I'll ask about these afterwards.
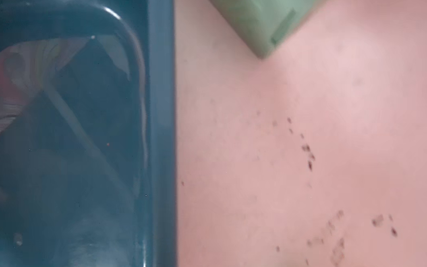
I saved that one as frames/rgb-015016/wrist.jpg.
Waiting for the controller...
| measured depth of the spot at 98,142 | 11.9 centimeters |
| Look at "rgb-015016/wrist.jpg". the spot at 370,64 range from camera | 14.4 centimeters |
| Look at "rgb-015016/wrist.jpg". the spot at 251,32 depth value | 12.5 centimeters |
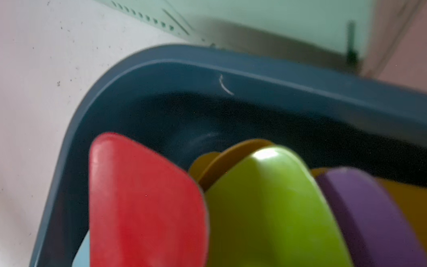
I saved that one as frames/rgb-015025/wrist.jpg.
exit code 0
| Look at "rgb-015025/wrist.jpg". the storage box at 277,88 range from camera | 7.8 centimeters |
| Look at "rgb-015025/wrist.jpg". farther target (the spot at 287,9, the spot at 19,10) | The spot at 19,10 |
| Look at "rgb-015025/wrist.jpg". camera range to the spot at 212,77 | 8.9 centimeters |
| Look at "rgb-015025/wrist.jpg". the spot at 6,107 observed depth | 24.8 centimeters |
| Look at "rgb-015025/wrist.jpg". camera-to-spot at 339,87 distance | 6.9 centimeters |
